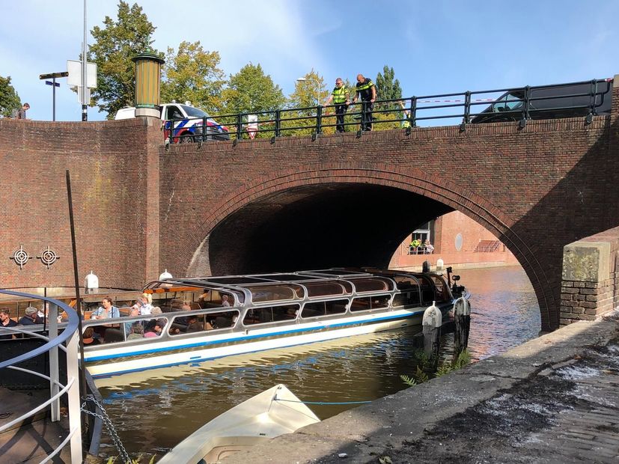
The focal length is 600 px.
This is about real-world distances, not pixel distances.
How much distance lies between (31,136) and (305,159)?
951 cm

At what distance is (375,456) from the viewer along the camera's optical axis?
3916 millimetres

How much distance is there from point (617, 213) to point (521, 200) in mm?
2091

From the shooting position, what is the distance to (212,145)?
63.9ft

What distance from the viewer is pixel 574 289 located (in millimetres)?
8660

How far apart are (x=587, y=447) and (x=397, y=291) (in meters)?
13.7

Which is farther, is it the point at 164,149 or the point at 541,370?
the point at 164,149

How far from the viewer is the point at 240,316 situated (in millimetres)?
13728

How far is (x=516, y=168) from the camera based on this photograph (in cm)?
1498

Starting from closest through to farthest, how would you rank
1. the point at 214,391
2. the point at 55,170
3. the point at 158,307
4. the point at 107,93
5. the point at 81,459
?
the point at 81,459 < the point at 214,391 < the point at 158,307 < the point at 55,170 < the point at 107,93

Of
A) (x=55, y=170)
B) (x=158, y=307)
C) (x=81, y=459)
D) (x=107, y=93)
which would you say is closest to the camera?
(x=81, y=459)

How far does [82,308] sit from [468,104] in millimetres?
10650

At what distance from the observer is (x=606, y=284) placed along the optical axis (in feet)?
28.8

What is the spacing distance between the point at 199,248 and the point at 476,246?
122ft

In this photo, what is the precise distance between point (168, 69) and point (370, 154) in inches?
896

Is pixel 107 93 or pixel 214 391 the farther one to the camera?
pixel 107 93

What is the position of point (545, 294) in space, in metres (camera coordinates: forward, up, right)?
(14.52, -1.47, 5.54)

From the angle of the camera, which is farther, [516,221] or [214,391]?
[516,221]

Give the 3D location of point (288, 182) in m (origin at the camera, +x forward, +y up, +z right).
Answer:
(18.09, 1.48, -0.64)

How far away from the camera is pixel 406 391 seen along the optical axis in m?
5.43

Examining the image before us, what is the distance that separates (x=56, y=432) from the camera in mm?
4515

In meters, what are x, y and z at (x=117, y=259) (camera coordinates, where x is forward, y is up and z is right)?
(20.59, -0.96, -6.72)

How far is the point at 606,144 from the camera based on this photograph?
14.0m
